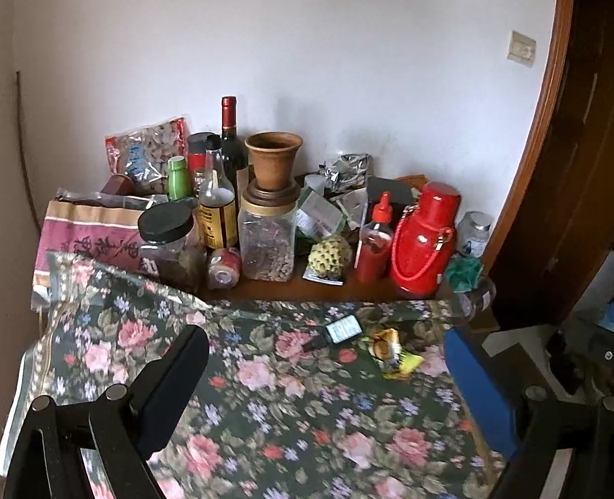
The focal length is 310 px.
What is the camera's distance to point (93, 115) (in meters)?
0.58

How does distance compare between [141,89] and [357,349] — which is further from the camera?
[141,89]

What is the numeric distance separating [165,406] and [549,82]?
3.118 ft

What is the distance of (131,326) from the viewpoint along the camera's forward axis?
41.3 centimetres

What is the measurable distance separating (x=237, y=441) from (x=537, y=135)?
3.146 feet

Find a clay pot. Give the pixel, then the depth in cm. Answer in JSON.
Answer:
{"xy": [273, 162], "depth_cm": 41.0}

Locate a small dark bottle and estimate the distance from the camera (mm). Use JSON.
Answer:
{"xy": [338, 332], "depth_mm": 403}

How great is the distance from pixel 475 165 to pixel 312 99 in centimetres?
46.8

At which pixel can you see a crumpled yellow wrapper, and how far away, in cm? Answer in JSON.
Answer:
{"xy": [391, 353], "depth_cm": 40.5}

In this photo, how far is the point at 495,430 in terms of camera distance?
64 mm

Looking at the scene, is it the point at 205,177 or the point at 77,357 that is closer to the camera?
the point at 77,357

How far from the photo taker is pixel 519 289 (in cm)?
153.0

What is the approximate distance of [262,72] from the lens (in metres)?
0.57

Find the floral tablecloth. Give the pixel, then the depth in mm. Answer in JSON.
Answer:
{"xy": [276, 422], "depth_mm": 333}

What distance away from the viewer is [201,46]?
20.50 inches

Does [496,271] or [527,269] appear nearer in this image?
[527,269]

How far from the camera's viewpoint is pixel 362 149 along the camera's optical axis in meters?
0.70

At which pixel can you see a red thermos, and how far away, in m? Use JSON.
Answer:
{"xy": [423, 242], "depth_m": 0.444}

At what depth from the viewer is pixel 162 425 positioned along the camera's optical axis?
0.07 meters

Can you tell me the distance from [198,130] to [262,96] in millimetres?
168

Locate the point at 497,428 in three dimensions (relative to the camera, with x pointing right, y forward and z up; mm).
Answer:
(52, 63, -51)

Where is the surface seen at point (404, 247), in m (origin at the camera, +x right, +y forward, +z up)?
(0.154, 0.473, 0.003)
